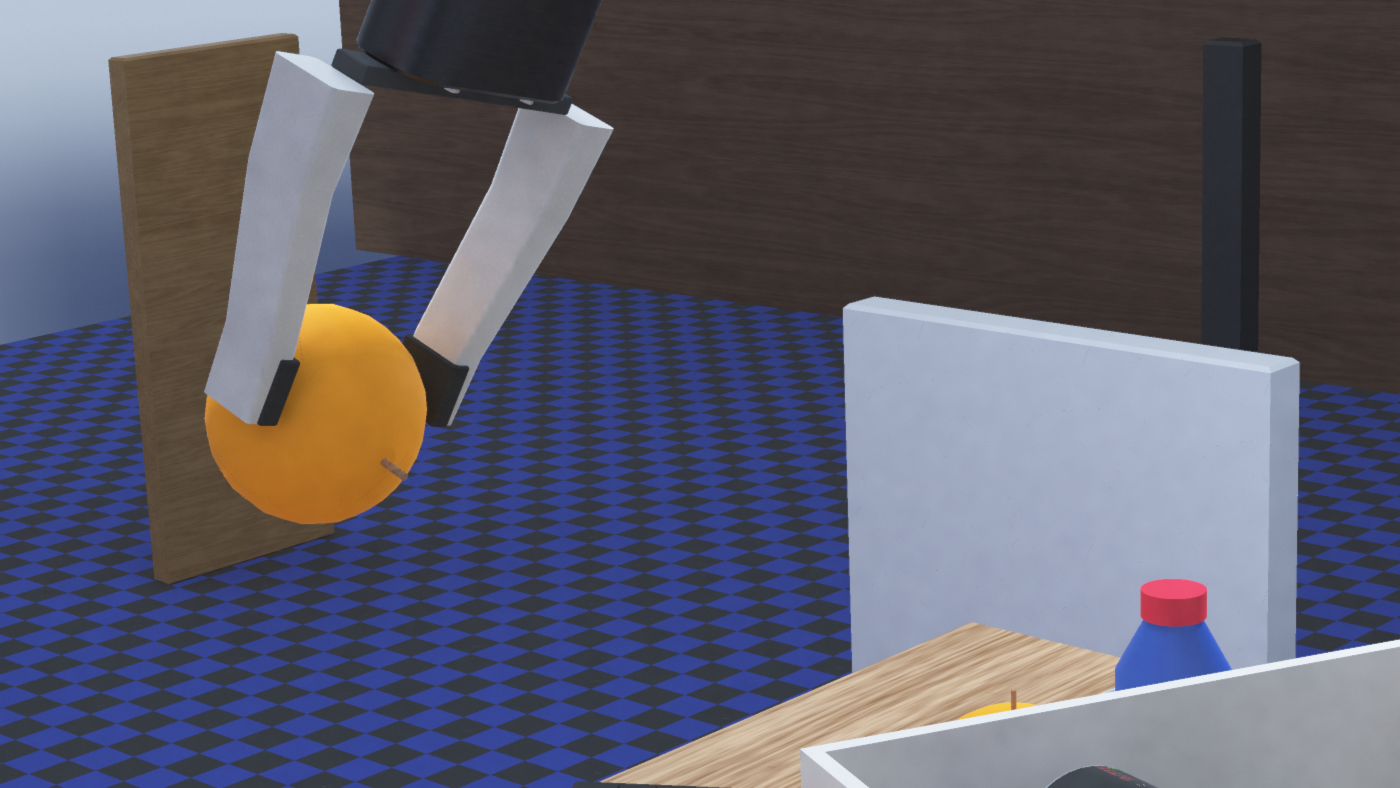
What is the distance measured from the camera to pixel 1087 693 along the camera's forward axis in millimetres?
1514

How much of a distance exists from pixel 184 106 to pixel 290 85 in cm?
330.0

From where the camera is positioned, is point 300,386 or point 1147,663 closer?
point 300,386

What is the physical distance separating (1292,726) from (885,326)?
1.301 meters

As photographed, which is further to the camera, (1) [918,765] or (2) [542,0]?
(1) [918,765]

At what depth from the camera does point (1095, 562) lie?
237.8cm

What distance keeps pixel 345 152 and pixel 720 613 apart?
3.125m

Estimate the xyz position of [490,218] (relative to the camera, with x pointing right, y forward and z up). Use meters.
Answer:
(-0.067, 0.890, 0.056)

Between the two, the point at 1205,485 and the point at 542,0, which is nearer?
the point at 542,0

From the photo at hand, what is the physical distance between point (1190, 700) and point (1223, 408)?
1.106m

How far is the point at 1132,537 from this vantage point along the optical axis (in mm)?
2346

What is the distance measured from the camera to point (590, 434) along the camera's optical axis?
487.8 cm

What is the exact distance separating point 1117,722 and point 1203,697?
42mm

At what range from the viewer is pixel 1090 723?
1163 millimetres

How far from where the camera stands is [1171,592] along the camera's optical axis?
127.1cm

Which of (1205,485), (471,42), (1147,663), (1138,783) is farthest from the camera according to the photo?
(1205,485)

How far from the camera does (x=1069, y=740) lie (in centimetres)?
116.1

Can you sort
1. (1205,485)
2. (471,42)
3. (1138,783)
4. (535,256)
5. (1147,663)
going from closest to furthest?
(471,42) → (535,256) → (1138,783) → (1147,663) → (1205,485)

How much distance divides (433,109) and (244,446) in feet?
18.297

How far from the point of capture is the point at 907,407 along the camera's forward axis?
2.486 metres

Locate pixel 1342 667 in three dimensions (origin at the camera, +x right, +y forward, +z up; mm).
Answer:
(277, 1205, -118)

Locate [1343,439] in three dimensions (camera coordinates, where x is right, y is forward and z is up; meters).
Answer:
(1.075, 4.659, -0.076)

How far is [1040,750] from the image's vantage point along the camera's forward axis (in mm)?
1157
